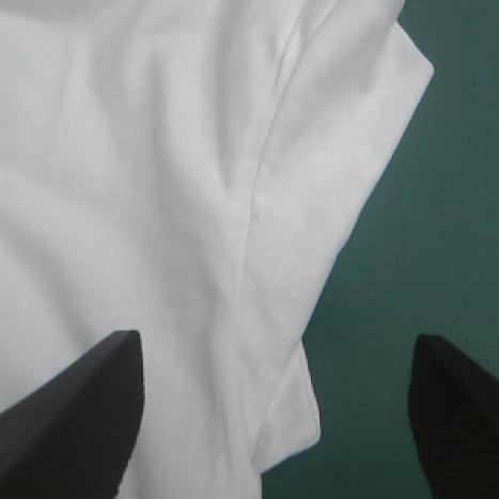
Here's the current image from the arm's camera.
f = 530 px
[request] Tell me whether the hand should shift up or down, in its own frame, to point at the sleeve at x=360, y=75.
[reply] up
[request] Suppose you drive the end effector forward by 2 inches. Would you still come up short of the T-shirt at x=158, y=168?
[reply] yes
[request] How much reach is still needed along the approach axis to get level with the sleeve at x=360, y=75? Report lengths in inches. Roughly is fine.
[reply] 6
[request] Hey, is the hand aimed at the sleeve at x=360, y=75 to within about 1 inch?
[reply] no
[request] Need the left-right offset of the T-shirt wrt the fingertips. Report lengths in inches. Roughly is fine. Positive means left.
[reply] +2
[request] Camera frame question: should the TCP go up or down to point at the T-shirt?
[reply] up
